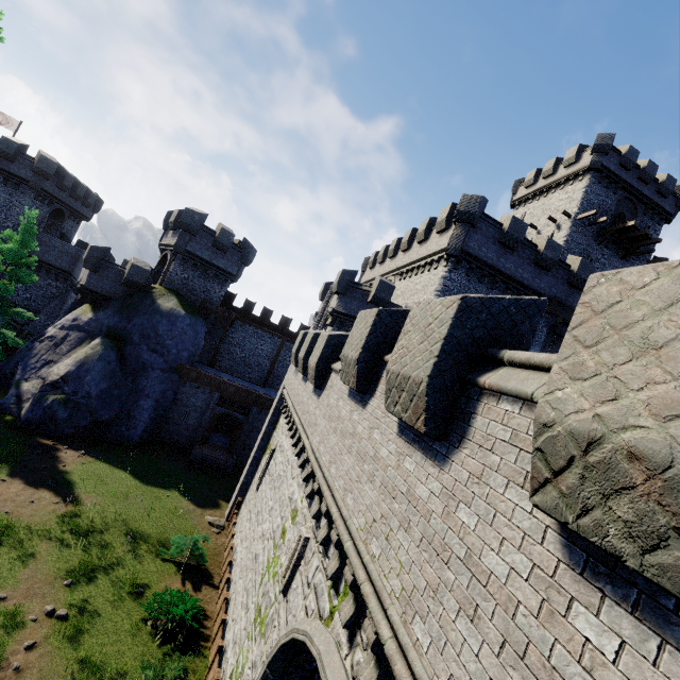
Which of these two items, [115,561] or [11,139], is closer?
[115,561]

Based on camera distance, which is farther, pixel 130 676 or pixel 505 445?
pixel 130 676

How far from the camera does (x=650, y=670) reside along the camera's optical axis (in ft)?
5.99

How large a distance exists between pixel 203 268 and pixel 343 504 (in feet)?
91.9

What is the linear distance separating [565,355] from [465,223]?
69.4ft

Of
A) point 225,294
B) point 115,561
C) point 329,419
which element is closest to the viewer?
point 329,419

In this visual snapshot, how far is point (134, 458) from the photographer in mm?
21297

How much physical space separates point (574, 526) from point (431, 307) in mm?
3125

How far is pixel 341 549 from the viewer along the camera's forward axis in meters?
6.07

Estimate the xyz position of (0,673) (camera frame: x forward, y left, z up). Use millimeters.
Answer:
(8766, 8752, -8588)

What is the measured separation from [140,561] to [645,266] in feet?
60.2

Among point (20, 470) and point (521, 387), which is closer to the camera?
point (521, 387)

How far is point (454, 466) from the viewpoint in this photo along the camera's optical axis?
3854 millimetres

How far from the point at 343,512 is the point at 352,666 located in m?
1.95

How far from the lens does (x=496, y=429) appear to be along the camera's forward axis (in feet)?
11.5

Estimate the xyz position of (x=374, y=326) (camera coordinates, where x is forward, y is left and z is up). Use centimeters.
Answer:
(712, -72, 28)

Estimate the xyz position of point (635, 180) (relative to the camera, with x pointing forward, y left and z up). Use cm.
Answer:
(3144, -2736, 1479)

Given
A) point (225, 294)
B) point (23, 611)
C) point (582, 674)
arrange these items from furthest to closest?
point (225, 294), point (23, 611), point (582, 674)

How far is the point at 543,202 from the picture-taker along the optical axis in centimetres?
3553

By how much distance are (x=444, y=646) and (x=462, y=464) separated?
1.59 metres

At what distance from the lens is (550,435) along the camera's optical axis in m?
2.39

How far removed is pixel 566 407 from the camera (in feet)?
7.59

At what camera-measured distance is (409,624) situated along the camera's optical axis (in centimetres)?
351
